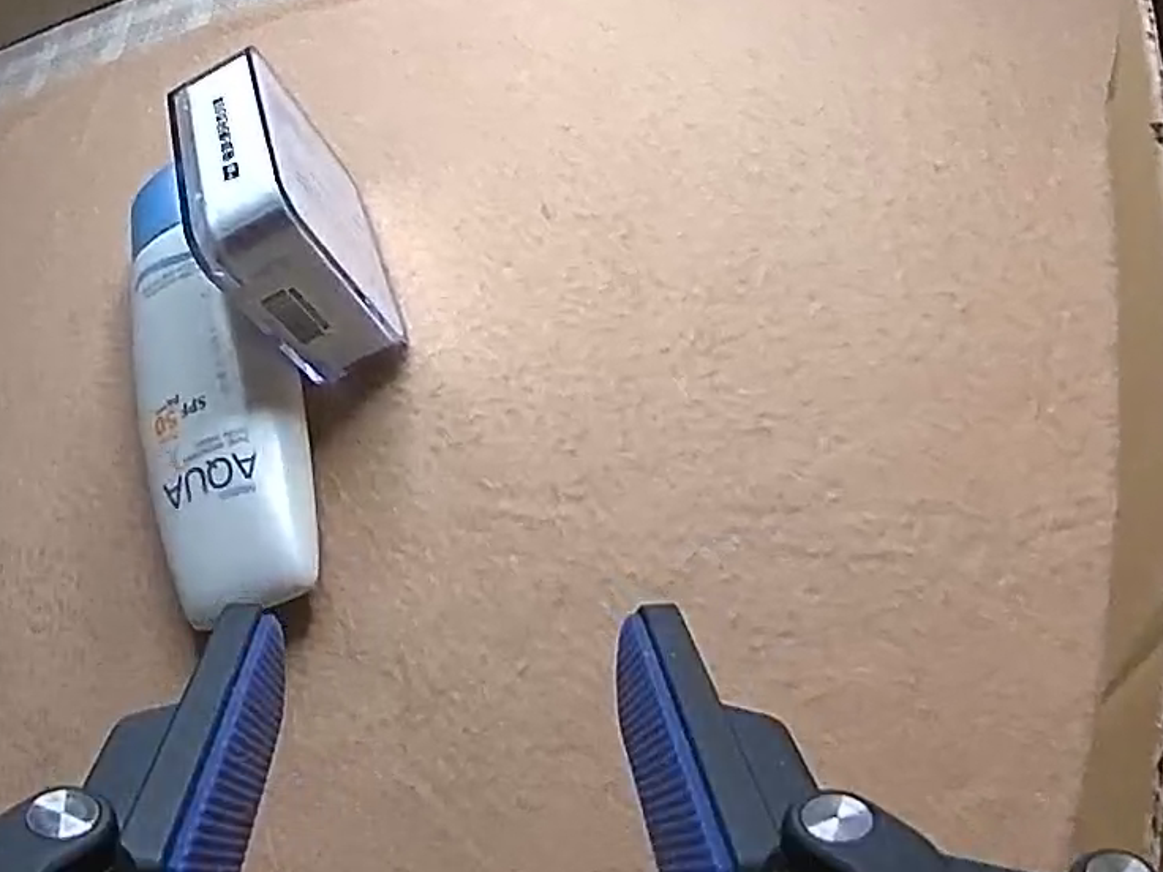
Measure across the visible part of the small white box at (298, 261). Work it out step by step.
True span ≈ 8.6 cm
Edge pixels: (195, 81), (358, 364)
Apparent span = √((358 - 195)² + (364 - 81)²) = 327 px
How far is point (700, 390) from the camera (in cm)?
22.8
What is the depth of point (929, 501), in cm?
19.4
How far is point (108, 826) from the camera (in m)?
0.074
